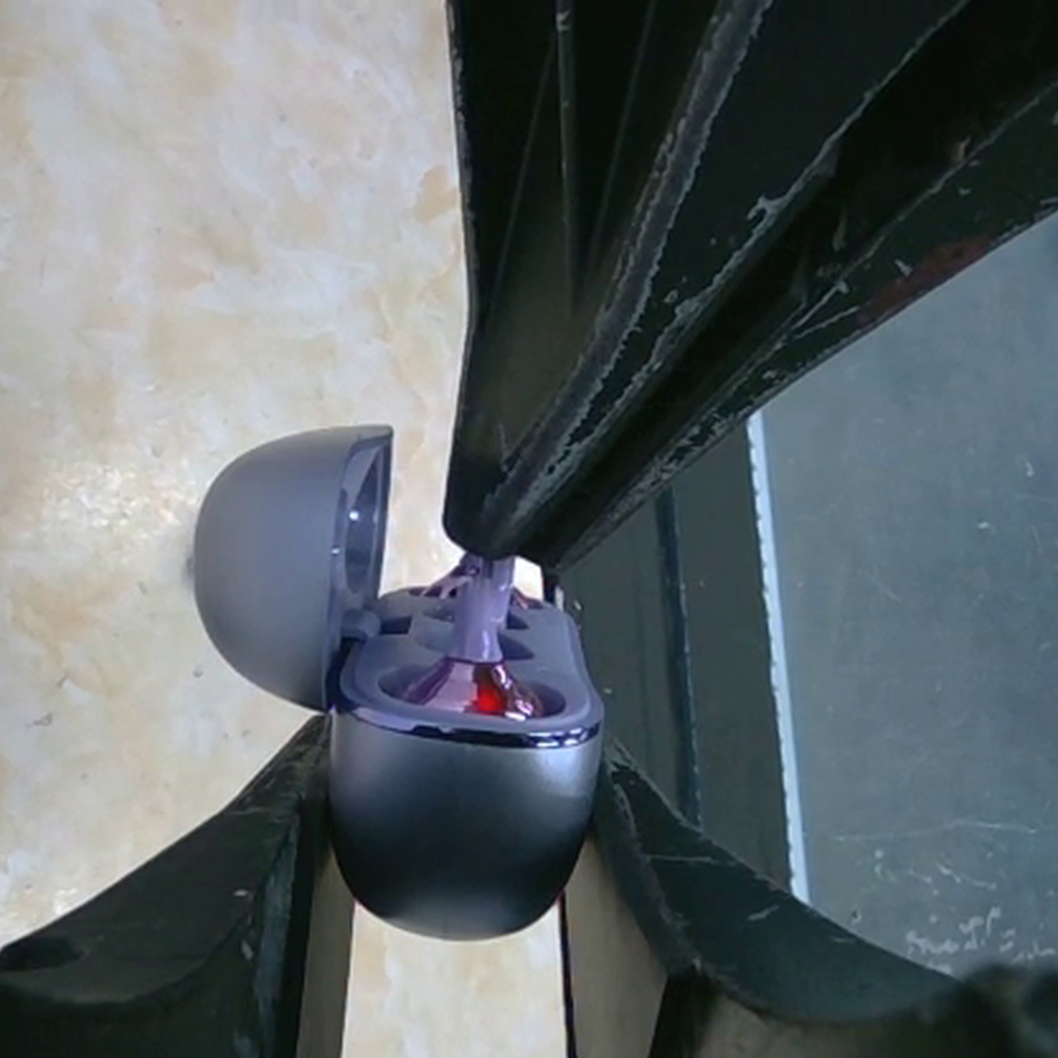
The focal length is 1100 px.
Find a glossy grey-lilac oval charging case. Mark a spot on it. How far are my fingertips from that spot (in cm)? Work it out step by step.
Where the fingertips would meet: at (456, 752), depth ≈ 14.9 cm
Glossy grey-lilac oval charging case: at (457, 787), depth ≈ 10.1 cm
Ahead = object depth - fingertip depth = 10.1 - 14.9 = -4.8 cm
Right of the fingertips ≈ 0.0 cm
Down from the fingertips ≈ -0.3 cm
Distance = √(ahead² + right² + down²) = √((-4.8)² + 0.0² + (-0.3)²) = 4.8 cm
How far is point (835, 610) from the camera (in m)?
0.504
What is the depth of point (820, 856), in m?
0.463
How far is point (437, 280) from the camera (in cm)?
40.3
